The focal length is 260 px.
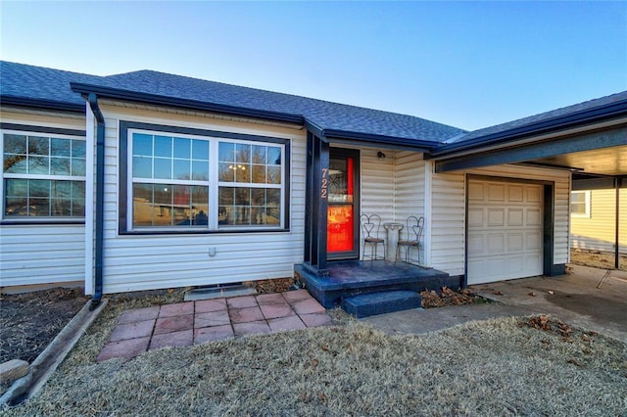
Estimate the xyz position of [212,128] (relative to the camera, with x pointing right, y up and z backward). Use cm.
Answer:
(-173, 136, -443)

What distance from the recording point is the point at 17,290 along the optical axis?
13.6 feet

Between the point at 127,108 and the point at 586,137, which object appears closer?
the point at 586,137

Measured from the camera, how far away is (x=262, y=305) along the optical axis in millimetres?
3873

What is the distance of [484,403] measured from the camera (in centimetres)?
195

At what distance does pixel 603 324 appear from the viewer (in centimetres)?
350

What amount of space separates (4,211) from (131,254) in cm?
216

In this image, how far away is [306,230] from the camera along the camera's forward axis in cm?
493

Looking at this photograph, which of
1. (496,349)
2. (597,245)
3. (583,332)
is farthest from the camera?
(597,245)

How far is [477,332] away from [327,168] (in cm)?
293

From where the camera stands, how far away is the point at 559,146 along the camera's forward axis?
319 centimetres

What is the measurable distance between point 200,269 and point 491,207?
5991 mm

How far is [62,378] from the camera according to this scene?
2162 millimetres

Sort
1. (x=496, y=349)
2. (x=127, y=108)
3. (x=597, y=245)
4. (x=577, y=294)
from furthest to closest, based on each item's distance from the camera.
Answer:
(x=597, y=245), (x=577, y=294), (x=127, y=108), (x=496, y=349)

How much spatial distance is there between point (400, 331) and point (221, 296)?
9.00 ft

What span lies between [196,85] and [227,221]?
314cm

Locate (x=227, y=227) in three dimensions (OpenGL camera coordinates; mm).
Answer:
(-1515, -338, -4602)

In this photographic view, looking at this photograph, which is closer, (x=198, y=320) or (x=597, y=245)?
(x=198, y=320)

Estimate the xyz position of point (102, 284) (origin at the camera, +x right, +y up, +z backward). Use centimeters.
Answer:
(-314, -113, -387)

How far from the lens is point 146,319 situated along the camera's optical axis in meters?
3.37

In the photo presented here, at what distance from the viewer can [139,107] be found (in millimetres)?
3988

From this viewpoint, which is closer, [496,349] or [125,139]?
[496,349]

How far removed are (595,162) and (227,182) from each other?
7.02 meters
